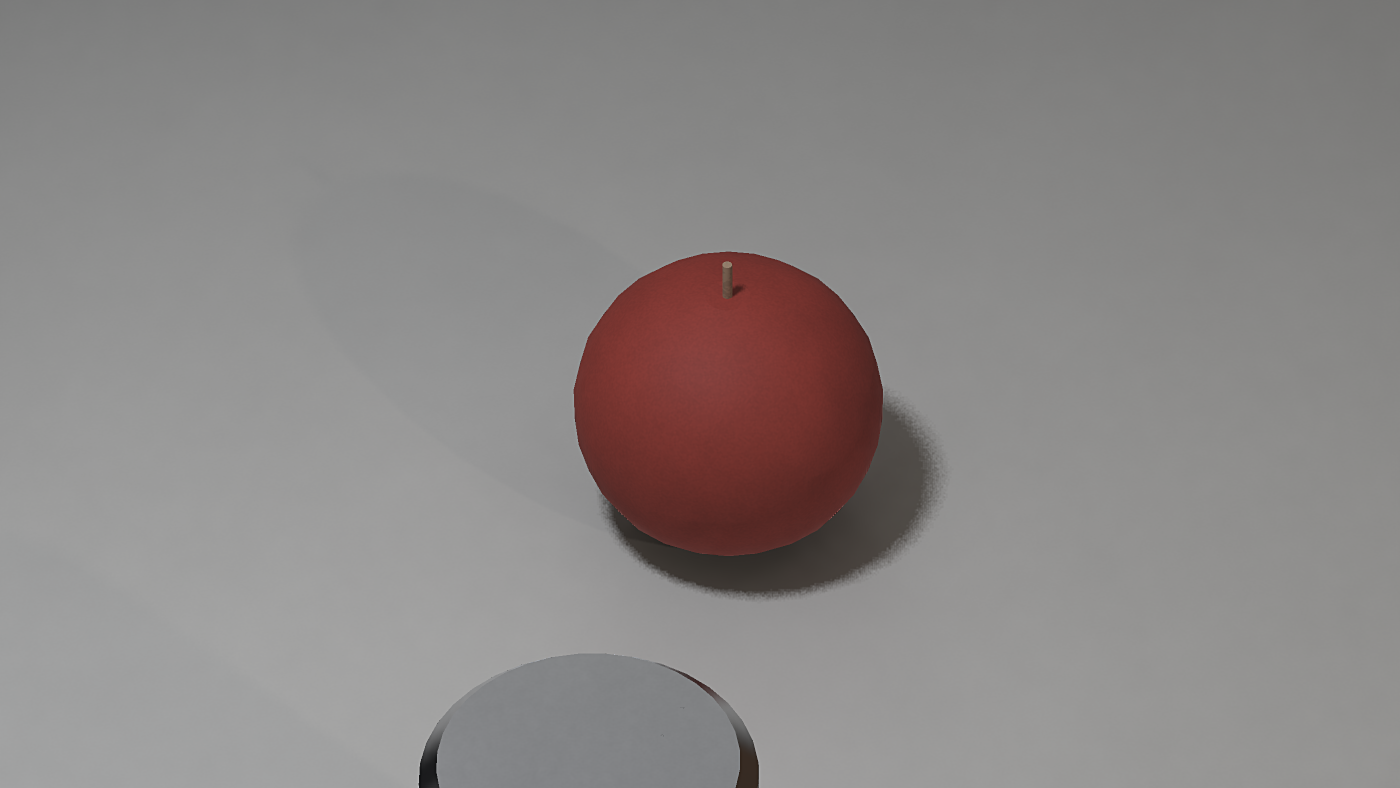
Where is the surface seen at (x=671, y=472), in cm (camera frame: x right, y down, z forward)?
(-0.7, 2.0, 122.6)

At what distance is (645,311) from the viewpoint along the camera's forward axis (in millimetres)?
1237

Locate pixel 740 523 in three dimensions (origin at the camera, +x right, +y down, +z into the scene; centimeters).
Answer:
(1.0, 3.3, 123.3)

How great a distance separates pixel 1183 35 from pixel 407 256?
24.3cm

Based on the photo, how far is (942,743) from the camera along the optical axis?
3.995 ft

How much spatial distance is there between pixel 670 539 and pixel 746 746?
18.5 cm

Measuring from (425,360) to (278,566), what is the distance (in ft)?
0.287

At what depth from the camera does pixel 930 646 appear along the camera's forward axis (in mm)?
1243

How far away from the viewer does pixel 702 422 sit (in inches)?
48.02

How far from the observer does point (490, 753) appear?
1.064 metres

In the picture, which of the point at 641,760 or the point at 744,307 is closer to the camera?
the point at 641,760

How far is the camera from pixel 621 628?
124.9 centimetres

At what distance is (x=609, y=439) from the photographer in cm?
123.5

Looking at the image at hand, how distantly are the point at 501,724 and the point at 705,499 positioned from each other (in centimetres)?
17.0

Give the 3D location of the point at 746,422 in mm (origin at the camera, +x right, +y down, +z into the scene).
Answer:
(12, 7, 1219)

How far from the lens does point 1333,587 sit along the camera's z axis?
125.8 cm

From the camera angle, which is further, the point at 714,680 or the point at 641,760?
the point at 714,680

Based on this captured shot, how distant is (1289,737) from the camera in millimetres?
1218

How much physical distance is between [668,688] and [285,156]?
36.0 centimetres

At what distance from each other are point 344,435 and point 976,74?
0.233 meters
